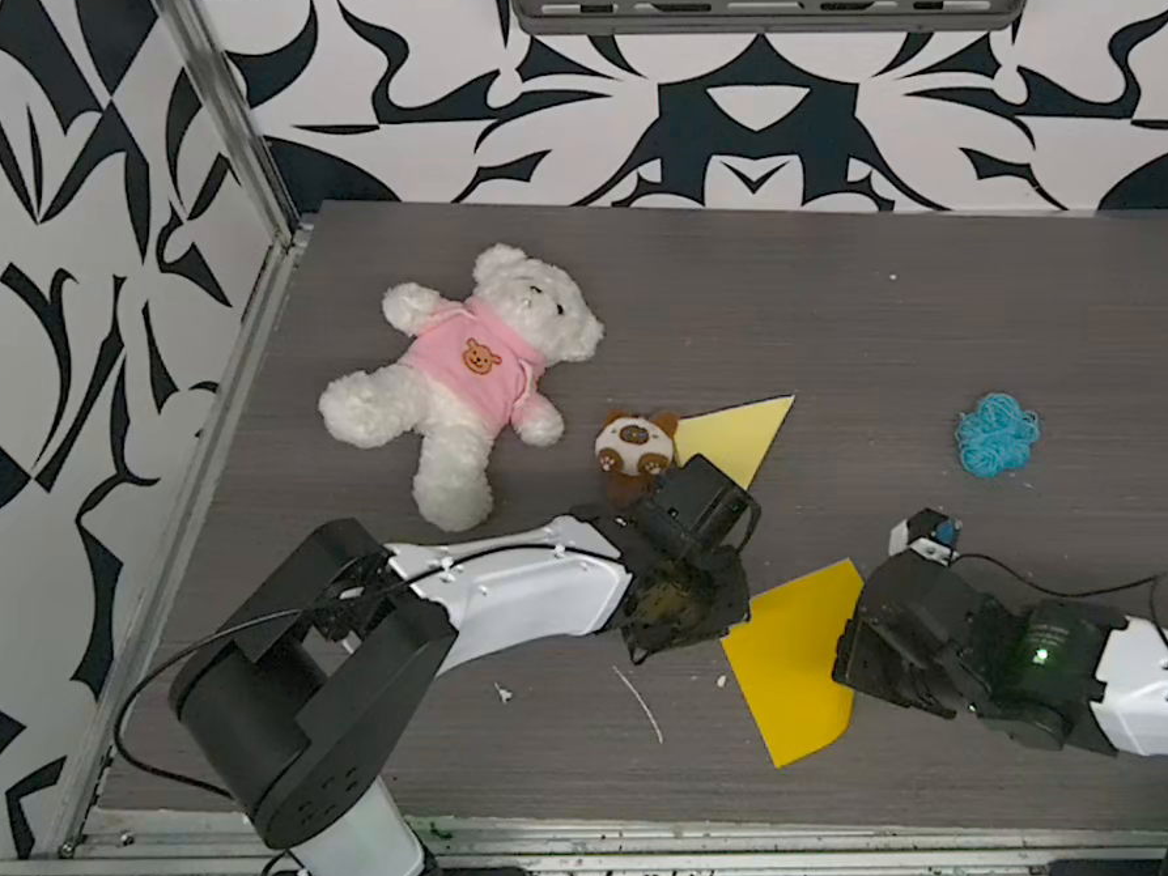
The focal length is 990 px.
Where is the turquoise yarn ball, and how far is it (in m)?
(994, 438), 0.999 m
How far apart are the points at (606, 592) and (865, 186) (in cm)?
74.8
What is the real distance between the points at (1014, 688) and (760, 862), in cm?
31.8
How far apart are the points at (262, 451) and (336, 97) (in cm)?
40.3
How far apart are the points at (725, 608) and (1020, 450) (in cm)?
36.8
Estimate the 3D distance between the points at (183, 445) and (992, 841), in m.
0.893
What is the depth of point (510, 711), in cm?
86.2
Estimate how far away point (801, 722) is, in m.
0.844
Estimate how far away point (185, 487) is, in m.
1.046
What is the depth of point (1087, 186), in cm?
124.6
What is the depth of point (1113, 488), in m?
0.999
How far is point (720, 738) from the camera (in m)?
0.846
